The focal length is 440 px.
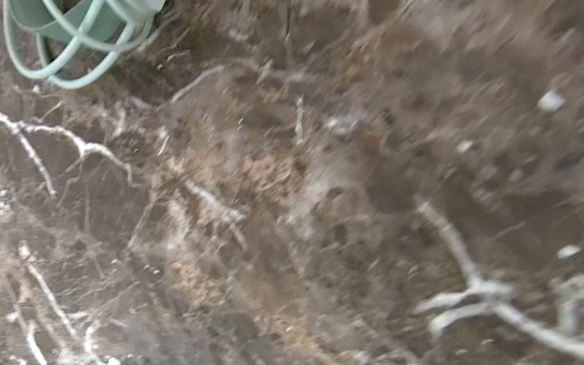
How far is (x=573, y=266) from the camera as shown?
0.671ft

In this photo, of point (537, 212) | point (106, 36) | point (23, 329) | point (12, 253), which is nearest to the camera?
point (537, 212)

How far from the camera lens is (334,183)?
246mm

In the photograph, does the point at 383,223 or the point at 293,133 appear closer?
the point at 383,223

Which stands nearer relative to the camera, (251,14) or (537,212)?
(537,212)

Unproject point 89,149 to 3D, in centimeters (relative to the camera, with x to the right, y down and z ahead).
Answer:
(-15.5, -2.7, 32.2)

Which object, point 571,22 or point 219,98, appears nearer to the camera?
point 571,22

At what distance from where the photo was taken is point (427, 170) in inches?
9.10

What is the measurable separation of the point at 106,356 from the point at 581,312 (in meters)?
0.253

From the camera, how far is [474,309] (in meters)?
0.212

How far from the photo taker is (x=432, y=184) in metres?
0.229

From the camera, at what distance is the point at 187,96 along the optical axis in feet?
0.965

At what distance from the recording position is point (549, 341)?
7.90 inches

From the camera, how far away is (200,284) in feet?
0.859

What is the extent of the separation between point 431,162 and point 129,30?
19.3cm

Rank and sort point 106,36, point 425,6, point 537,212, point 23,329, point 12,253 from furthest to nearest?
point 12,253
point 23,329
point 106,36
point 425,6
point 537,212

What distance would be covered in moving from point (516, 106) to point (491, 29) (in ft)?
0.112

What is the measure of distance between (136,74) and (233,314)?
0.177 m

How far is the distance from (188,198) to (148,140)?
0.178ft

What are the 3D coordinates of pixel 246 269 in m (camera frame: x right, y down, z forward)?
(-0.026, 0.046, 0.253)

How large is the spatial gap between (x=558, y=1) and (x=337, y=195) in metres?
0.108

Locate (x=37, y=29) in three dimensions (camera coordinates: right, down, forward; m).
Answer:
(-0.176, -0.103, 0.291)

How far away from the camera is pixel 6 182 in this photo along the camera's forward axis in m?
0.359
